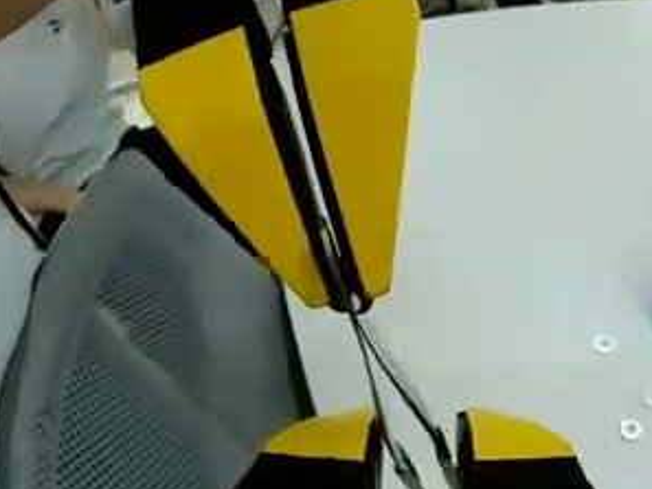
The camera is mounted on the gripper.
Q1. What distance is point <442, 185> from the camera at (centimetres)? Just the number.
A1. 41.5

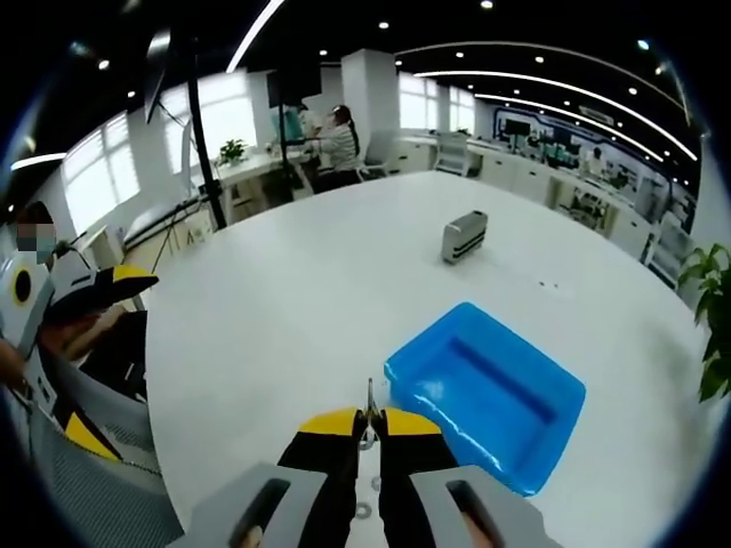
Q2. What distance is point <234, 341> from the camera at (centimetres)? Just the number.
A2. 27.4

